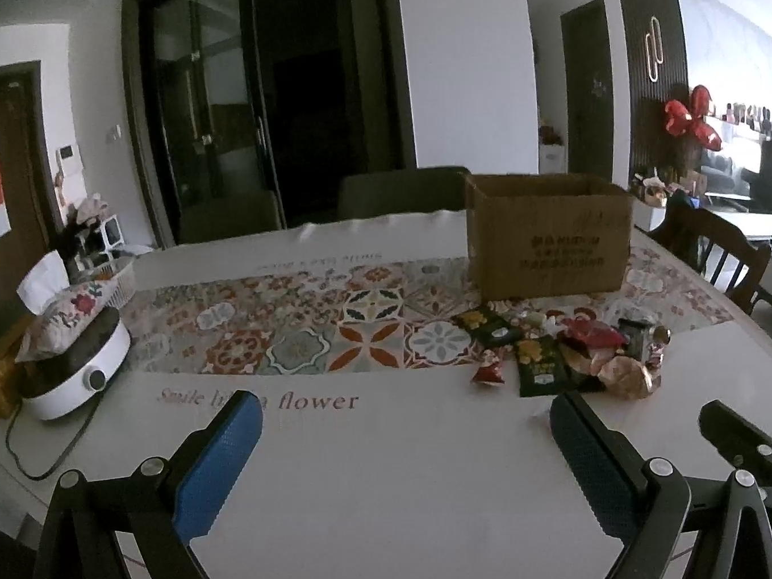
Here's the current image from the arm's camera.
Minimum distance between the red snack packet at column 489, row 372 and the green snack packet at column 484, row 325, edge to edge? 0.3 inches
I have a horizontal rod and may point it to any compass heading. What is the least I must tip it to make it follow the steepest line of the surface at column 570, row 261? 88 deg
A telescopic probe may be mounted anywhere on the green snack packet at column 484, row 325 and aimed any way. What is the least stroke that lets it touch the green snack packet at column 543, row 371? 0.5 inches
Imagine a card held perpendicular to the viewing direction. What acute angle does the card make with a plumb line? 28 deg
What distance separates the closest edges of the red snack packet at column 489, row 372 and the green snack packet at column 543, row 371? 0.8 inches
